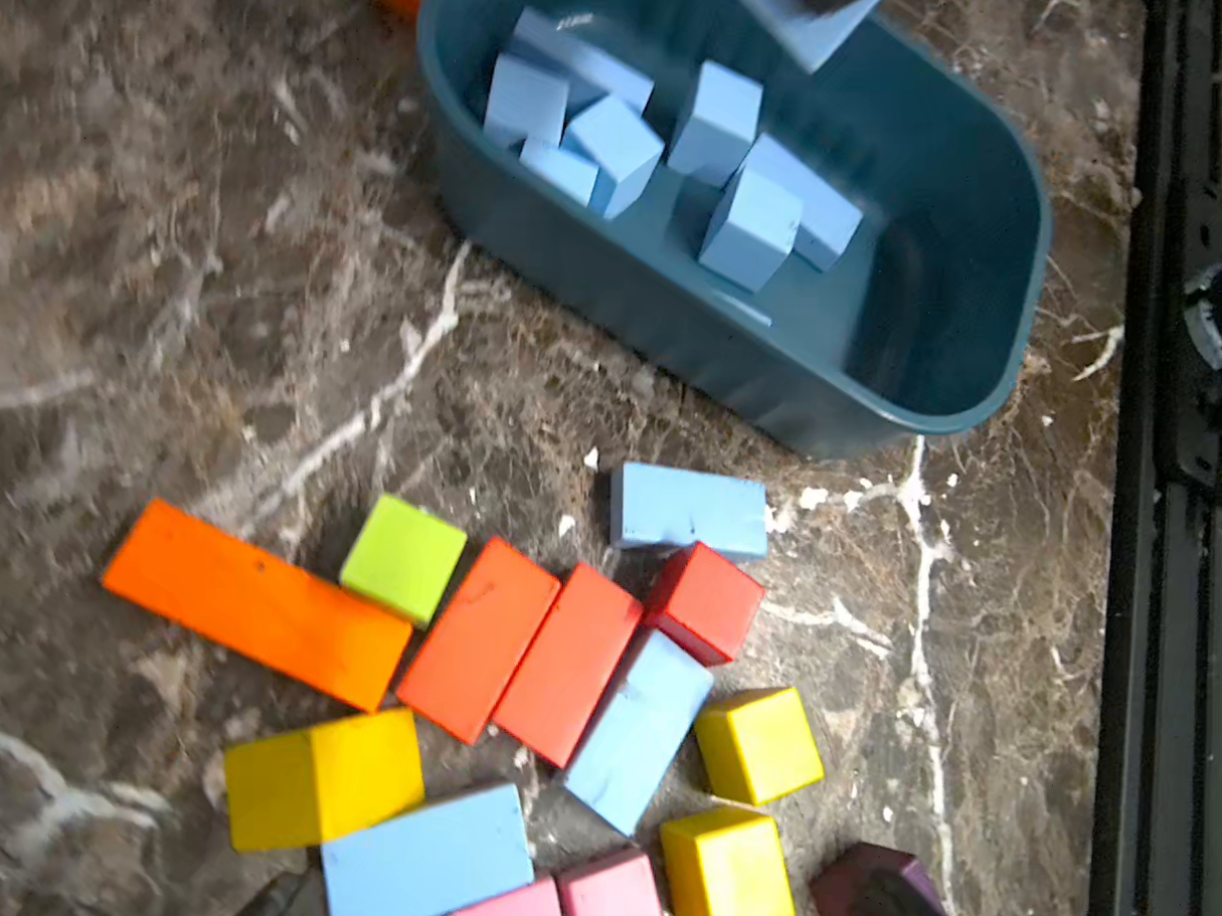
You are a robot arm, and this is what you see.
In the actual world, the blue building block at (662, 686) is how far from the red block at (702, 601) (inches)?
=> about 1.2 in
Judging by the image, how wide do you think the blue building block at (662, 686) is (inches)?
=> about 1.2 in
